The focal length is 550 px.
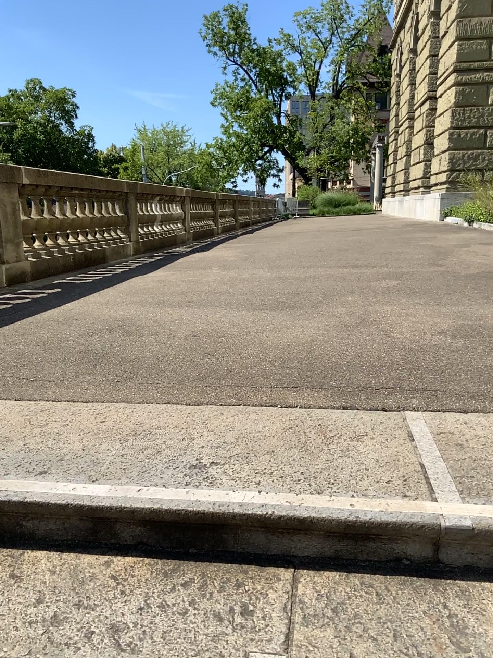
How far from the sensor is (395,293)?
3.93 m

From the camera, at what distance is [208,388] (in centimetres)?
202

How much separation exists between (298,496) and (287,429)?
1.28ft

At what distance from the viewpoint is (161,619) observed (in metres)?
1.12

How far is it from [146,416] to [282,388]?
51 cm

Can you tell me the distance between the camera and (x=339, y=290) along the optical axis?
13.7ft

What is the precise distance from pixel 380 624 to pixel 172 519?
1.71ft

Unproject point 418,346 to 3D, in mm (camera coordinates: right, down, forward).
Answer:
(813, 118, 2561)

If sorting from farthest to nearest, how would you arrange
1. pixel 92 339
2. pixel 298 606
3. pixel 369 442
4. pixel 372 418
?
pixel 92 339, pixel 372 418, pixel 369 442, pixel 298 606

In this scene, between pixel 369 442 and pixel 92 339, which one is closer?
pixel 369 442

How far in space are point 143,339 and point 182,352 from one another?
368 mm

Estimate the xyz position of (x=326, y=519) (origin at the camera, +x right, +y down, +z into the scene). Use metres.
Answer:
(0.18, 0.45, 1.25)

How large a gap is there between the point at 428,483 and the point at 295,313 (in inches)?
84.0

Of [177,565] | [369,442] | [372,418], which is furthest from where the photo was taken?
[372,418]

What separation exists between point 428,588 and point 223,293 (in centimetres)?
328

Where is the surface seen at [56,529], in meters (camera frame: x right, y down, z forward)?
(-0.48, 0.53, 1.39)

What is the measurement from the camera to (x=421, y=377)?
212 centimetres

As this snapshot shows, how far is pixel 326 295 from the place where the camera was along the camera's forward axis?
4004mm

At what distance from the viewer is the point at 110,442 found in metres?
1.61

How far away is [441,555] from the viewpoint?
125 centimetres

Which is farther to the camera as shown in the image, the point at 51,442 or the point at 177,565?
the point at 51,442

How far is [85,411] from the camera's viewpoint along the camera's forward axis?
1.86 m
